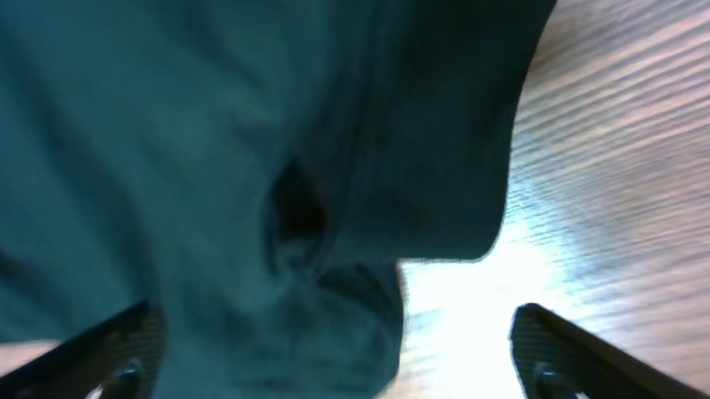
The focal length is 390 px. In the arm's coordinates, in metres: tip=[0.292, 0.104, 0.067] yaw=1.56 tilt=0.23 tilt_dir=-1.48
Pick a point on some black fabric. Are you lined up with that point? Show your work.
Black fabric: at (235, 123)
Where the gripper would land: (378, 193)
Offset right in the picture ≈ -0.060 m
Offset up in the picture ≈ 0.025 m
Picture right, in the arm's axes = (cos(yaw), sin(yaw)) = (cos(1.56), sin(1.56)) = (0.011, 1.000)
Picture up, in the arm's axes = (-sin(yaw), cos(yaw)) = (-1.000, 0.011)
Move = offset right × picture right + offset up × picture up = -0.060 × (0.011, 1.000) + 0.025 × (-1.000, 0.011) = (-0.026, -0.060) m
Target = tip + move = (0.292, 0.104) + (-0.026, -0.060) = (0.266, 0.044) m
Length of the move = √((-0.026)² + (-0.060)²) = 0.065 m
Lined up (within 0.02 m)? 0.065 ≥ 0.02, so no
